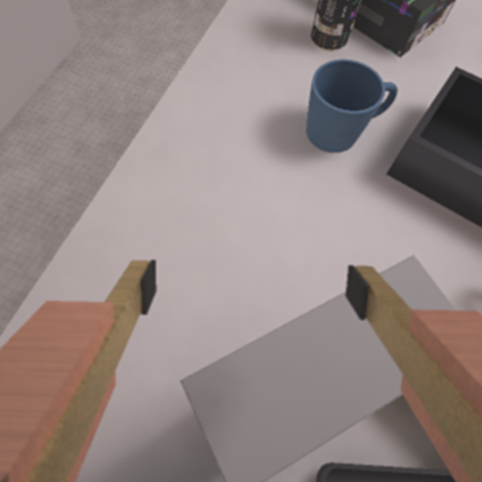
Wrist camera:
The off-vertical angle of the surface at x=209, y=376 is 90°.
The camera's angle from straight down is 25°.
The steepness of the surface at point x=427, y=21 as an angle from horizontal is 90°.
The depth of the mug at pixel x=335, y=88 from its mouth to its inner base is 2.8 inches.
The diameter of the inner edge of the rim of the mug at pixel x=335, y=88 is 2.9 inches.
